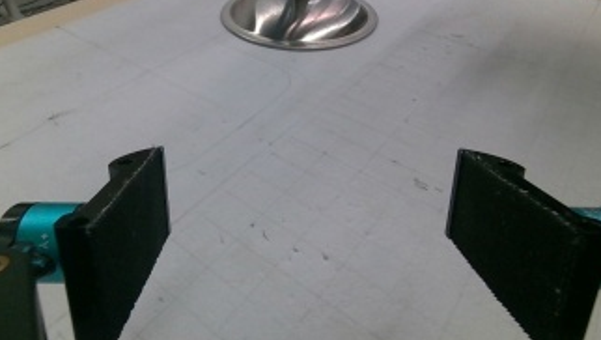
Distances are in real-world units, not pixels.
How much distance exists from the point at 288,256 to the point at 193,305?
0.158ft

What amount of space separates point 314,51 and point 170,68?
0.12 meters

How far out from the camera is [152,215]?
0.307ft

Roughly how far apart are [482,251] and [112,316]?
0.08 meters

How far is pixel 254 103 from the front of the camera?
11.03 inches

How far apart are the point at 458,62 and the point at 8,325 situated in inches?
13.89

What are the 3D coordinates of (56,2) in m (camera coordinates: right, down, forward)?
(-1.170, -0.802, 1.818)

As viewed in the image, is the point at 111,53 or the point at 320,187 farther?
the point at 111,53

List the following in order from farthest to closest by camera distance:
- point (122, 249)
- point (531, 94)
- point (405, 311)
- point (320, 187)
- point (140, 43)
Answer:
1. point (140, 43)
2. point (531, 94)
3. point (320, 187)
4. point (405, 311)
5. point (122, 249)

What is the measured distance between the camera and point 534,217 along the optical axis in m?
0.08

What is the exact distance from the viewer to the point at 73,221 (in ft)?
0.23

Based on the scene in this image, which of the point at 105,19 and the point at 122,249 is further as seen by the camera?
the point at 105,19

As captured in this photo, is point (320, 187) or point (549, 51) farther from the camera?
point (549, 51)

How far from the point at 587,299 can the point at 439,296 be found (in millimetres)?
118

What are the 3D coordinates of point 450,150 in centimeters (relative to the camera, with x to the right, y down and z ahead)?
(9.2, -1.2, 25.8)

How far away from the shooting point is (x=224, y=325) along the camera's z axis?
166mm

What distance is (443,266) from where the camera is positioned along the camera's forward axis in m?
0.20

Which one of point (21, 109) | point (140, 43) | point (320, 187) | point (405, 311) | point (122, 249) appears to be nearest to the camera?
point (122, 249)

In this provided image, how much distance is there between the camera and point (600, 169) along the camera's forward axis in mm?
254

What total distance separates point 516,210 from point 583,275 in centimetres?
1.7

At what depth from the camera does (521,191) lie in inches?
3.24

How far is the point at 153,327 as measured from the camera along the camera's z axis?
16.3 centimetres

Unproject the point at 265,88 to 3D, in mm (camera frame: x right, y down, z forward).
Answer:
(-26, -60, 295)
